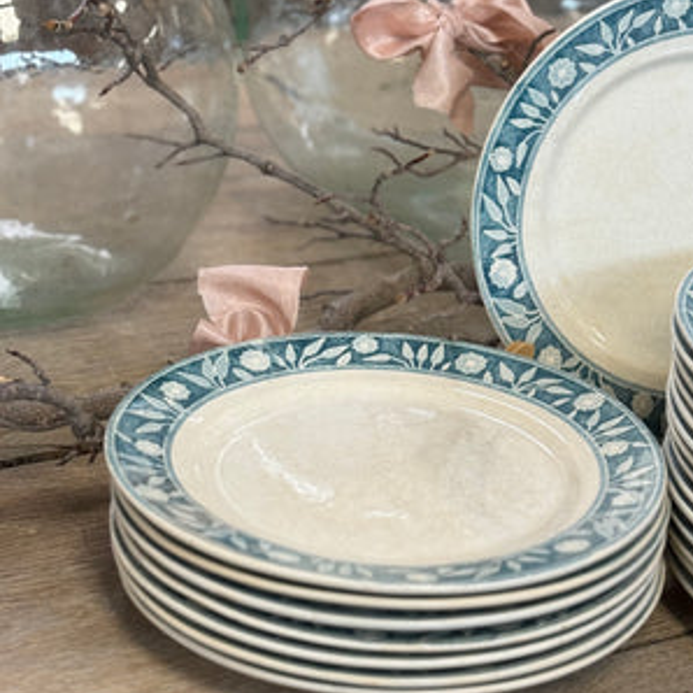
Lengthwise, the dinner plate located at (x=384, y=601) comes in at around 21.6 cm.
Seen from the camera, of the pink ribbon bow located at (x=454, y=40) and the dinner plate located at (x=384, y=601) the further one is the pink ribbon bow.
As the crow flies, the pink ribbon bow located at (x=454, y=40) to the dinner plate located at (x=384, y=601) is 41.3 cm.
